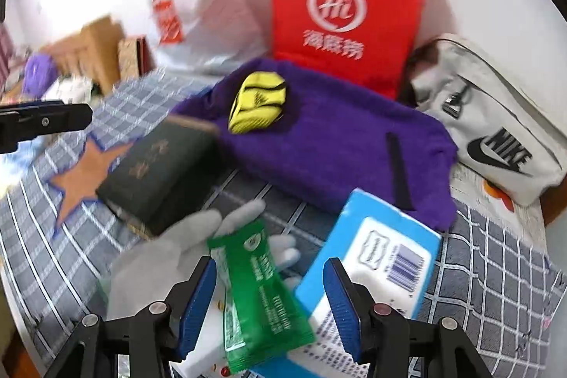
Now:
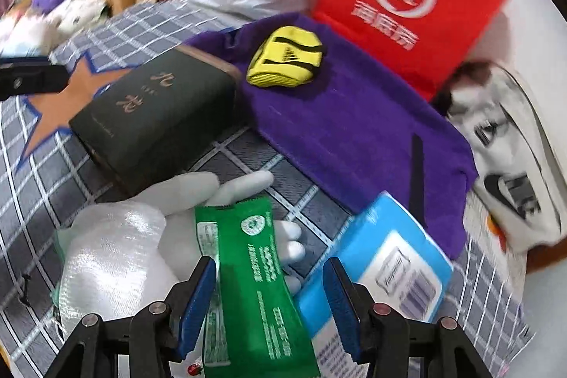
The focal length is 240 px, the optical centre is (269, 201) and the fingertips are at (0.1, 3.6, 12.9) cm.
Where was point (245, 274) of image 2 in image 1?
[250, 279]
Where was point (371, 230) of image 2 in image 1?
[347, 221]
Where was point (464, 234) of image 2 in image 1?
[455, 205]
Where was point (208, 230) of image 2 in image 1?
[219, 255]
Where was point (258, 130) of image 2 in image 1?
[247, 169]
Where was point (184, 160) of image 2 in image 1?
[192, 205]
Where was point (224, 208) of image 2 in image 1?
[229, 235]
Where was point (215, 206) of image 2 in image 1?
[222, 236]
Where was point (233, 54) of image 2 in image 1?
[213, 112]
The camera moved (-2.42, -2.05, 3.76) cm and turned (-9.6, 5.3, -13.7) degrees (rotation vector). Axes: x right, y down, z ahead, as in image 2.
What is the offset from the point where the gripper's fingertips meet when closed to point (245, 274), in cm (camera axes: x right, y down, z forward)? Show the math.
Same point in image 1: (250, 279)
Lens distortion: small
With the camera's turn undone = (250, 279) rotated by (9.6, -5.3, 13.7) degrees = (216, 229)
Parallax in y = 229 - 274 = -45 px
Pixels from centre = 229 - 201 = 28 px
Depth = (focal length * move down - pixels from centre * move ahead) / parallax = (240 * (-2.05) - 28 * 3.76) / (-45) = (-492 - 105.28) / (-45) = -597.28 / (-45) = 13.3 cm
Right of the camera: about -1.4 cm
Down from the camera: about 4.2 cm
Offset = (right, down, depth) - fingertips = (-1.4, 4.2, 13.3) - (0.1, 3.6, 12.9) = (-1.5, 0.6, 0.4) cm
Between the fingers? yes
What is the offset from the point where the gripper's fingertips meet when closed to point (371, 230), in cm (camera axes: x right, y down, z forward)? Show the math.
Same point in image 1: (347, 221)
Lens distortion: too large to triangulate
Depth: about 13.7 cm
Right of the camera: about 6.2 cm
Down from the camera: about 1.8 cm
Offset = (right, down, depth) - fingertips = (6.2, 1.8, 13.7) - (0.1, 3.6, 12.9) = (6.1, -1.8, 0.8) cm
Between the fingers? no
